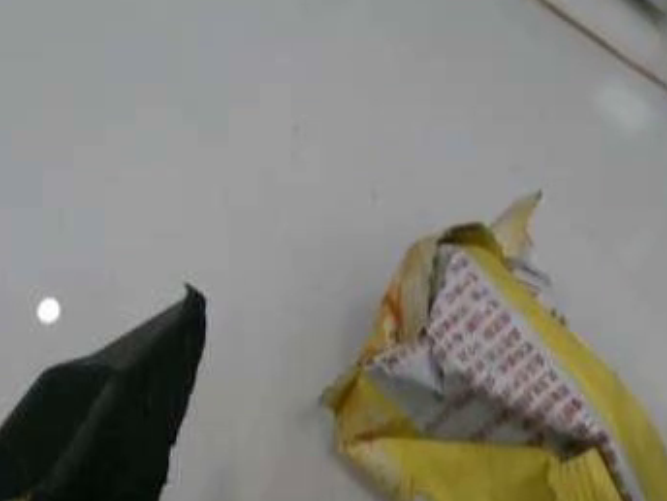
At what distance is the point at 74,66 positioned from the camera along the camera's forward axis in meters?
0.200

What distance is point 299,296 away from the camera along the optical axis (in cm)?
16.8

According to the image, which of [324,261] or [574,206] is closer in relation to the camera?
[324,261]

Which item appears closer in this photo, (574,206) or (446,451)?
(446,451)

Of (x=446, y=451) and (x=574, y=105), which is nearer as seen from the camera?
(x=446, y=451)

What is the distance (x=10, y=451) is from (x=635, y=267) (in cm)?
18.6

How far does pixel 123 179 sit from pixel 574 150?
15.6 centimetres

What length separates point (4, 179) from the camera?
17.2 cm

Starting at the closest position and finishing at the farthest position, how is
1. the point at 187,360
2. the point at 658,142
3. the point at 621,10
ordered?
the point at 187,360 < the point at 658,142 < the point at 621,10

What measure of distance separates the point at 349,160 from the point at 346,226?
0.074ft

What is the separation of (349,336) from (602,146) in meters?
0.131

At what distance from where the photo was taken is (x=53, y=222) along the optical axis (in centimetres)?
16.7

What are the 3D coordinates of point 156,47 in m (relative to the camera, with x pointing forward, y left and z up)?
(0.212, 0.056, 0.048)

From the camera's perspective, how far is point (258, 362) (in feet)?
0.509

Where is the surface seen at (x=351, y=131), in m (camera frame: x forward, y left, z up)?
(0.209, -0.007, 0.029)

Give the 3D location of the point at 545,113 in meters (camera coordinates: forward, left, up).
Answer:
(0.239, -0.082, 0.040)

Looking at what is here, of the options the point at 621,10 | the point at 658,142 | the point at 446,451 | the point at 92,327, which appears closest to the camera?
the point at 446,451

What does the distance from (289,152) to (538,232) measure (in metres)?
0.082

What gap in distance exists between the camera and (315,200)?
0.189 m

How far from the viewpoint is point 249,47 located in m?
0.222

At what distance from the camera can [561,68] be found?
0.260 m

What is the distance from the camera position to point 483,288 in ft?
0.425

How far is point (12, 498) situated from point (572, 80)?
0.787 feet
